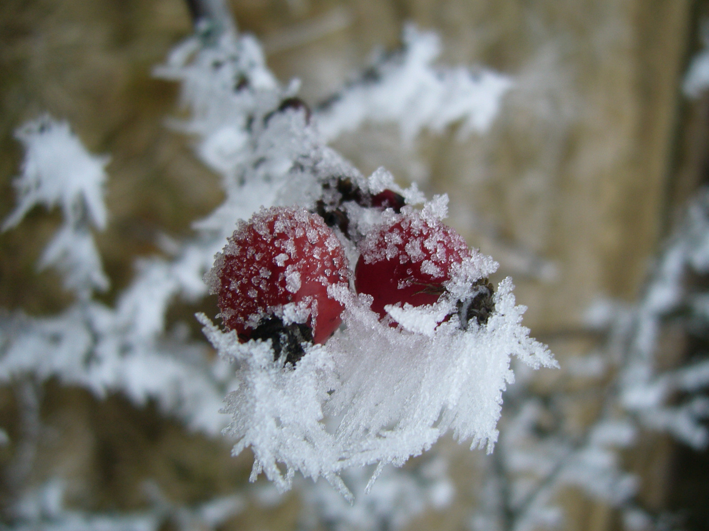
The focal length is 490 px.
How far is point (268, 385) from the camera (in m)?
0.039
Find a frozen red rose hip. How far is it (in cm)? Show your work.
Location: (280, 279)
Edges: (276, 355), (283, 207)
Apparent span = sqrt((283 - 276)^2 + (355 - 207)^2) = 148 px
Physical span: about 1.2 cm
Depth = focal length * physical span / apparent span = 490 * 1.2 / 148 = 4.0 cm
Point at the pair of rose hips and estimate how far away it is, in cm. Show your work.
Location: (316, 260)
Edges: (212, 284), (469, 254)
Apparent span = sqrt((469 - 212)^2 + (284 - 254)^2) = 259 px
Physical span: about 2.1 cm
Depth = focal length * physical span / apparent span = 490 * 2.1 / 259 = 4.0 cm
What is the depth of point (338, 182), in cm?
4.7
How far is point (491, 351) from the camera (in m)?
0.039
